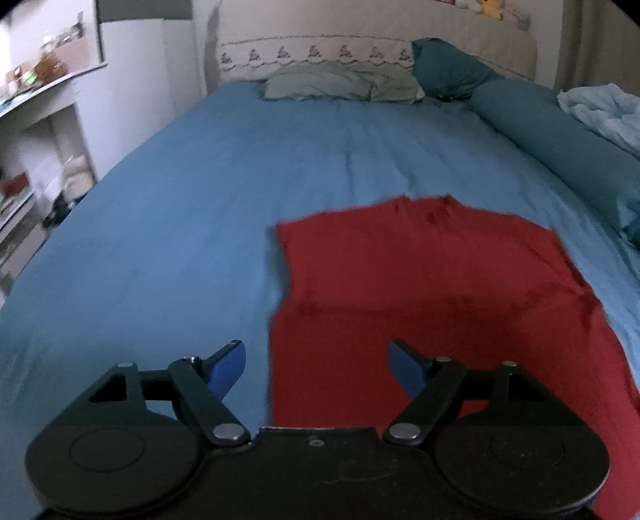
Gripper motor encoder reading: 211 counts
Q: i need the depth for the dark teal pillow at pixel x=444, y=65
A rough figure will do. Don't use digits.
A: One hundred seven centimetres
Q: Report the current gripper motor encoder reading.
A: The gripper motor encoder reads 211 counts.
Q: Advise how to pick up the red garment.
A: Pinch a single edge or corner of the fabric gently and lift it slowly so that the sheet beneath isn't grabbed too.
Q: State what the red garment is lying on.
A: The red garment is lying on the blue sheet that covers the bed.
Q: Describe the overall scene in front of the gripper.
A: The view shows a bed covered with a blue sheet, with a red garment spread out near the gripper. Pillows lie toward the headboard and along the right side. On the left are white furniture and shelves holding assorted small items.
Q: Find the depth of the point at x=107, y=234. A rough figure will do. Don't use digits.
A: Forty centimetres
